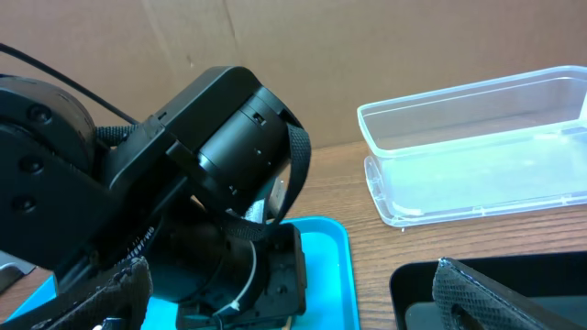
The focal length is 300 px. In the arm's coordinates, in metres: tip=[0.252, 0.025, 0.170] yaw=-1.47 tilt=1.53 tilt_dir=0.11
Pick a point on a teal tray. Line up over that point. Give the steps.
Teal tray: at (331, 297)
Where the gripper would land: below the picture
Gap right in the picture ≈ -0.001 m
Gap up in the picture ≈ 0.135 m
Picture right, in the arm's axes = (cos(yaw), sin(yaw)) = (cos(-1.47), sin(-1.47)) = (0.101, -0.995)
Picture up, in the arm's axes = (-sin(yaw), cos(yaw)) = (0.995, 0.101)
Move = gap right * picture right + gap up * picture up = -0.001 * (0.101, -0.995) + 0.135 * (0.995, 0.101) = (0.134, 0.015) m
New position = tip + move = (0.252, 0.025) + (0.134, 0.015) = (0.386, 0.040) m
Distance to move = sqrt(0.134^2 + 0.015^2) = 0.135 m
Lined up to begin with (within 0.02 m)? 0.135 >= 0.02, so no
